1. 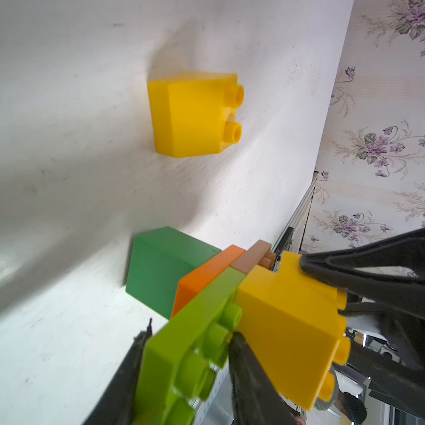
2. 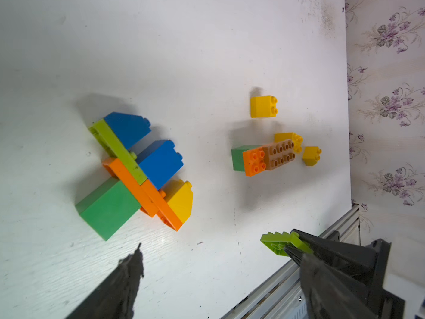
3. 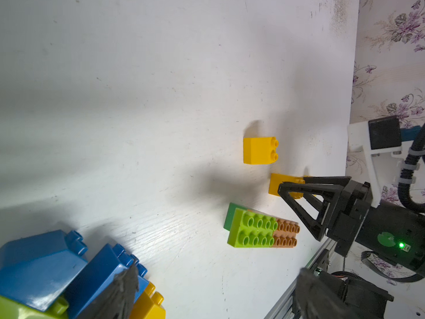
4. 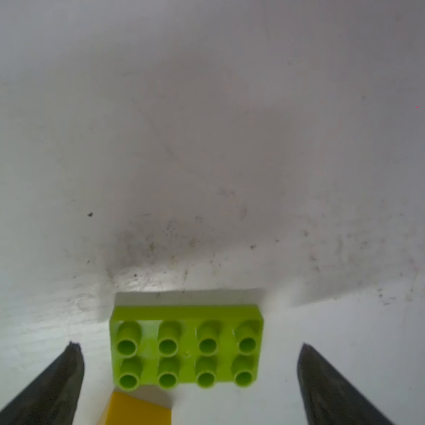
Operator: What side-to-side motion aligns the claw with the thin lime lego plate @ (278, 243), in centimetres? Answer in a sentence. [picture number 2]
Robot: That's 7.2 cm right.
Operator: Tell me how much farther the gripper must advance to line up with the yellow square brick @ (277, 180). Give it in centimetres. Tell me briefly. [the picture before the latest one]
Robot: About 19.9 cm, forward only.
